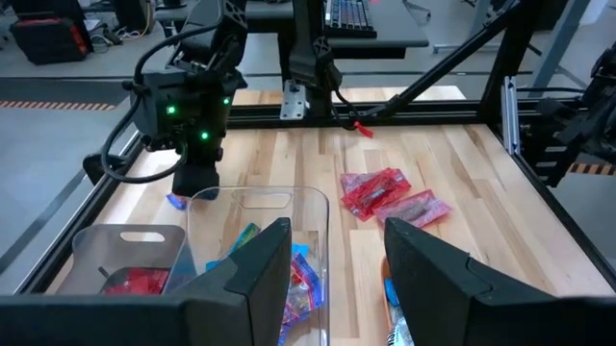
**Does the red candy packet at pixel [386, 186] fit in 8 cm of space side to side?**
yes

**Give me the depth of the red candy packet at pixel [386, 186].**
51.3 cm

